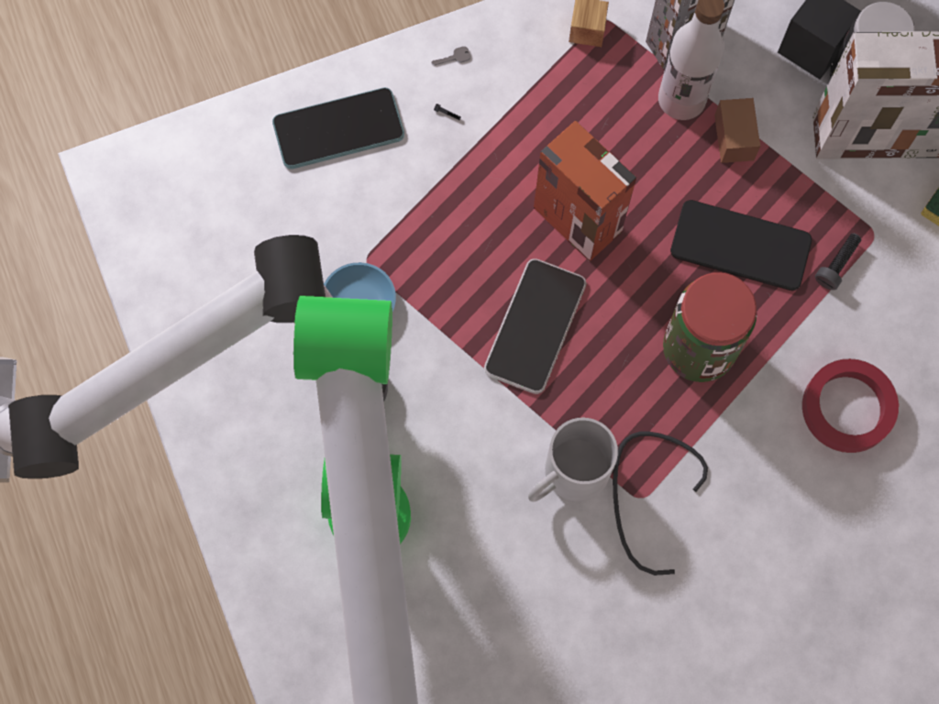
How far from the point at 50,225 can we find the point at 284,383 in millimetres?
1200

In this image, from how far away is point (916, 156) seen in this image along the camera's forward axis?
1.940 meters

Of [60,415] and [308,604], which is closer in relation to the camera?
[60,415]

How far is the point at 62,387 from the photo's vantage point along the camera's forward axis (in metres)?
2.800

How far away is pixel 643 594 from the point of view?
1.788m

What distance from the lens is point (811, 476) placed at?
1829 millimetres

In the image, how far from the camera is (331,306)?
4.339 feet

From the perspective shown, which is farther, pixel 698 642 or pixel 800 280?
pixel 800 280

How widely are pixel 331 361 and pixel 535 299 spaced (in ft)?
1.975

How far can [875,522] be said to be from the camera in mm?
1814

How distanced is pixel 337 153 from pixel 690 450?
55.9 cm

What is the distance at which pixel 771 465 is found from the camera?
72.15 inches

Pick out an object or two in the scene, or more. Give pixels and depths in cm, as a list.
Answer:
- block (737, 130): 190.9 cm
- mug (578, 460): 182.8 cm

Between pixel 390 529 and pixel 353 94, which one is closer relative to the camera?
pixel 390 529

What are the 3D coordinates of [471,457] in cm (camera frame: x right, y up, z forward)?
(0.3, -12.3, 183.2)

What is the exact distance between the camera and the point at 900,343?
6.158 feet

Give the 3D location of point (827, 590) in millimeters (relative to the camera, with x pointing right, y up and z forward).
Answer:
(406, -271, 1791)

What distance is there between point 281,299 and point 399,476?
29.0 centimetres
